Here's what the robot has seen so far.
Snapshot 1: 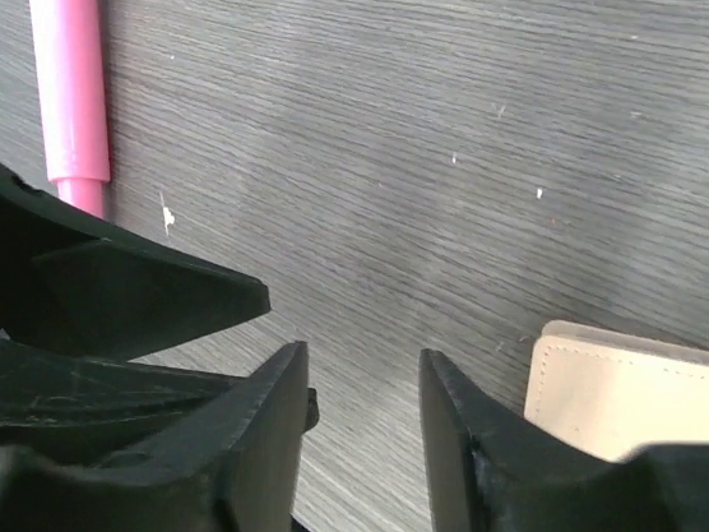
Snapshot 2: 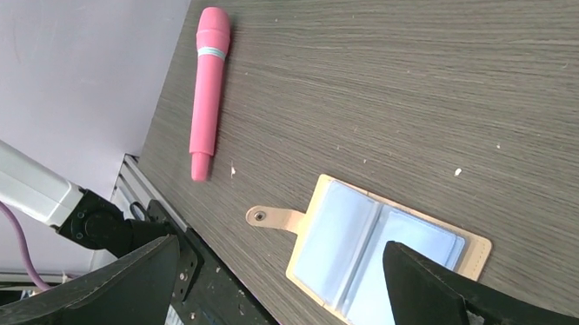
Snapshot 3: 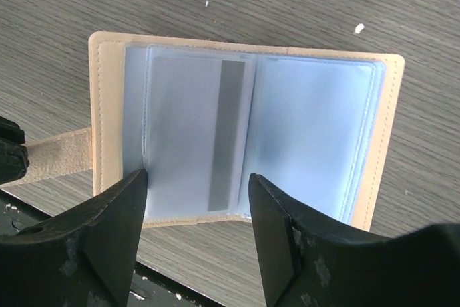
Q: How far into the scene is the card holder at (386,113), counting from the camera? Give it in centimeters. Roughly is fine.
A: 15 centimeters
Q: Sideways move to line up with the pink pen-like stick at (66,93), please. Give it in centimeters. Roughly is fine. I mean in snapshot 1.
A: left: 16 centimeters
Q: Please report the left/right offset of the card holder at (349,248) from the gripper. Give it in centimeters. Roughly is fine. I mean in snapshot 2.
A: right: 5 centimeters
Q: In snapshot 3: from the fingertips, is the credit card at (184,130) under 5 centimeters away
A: yes
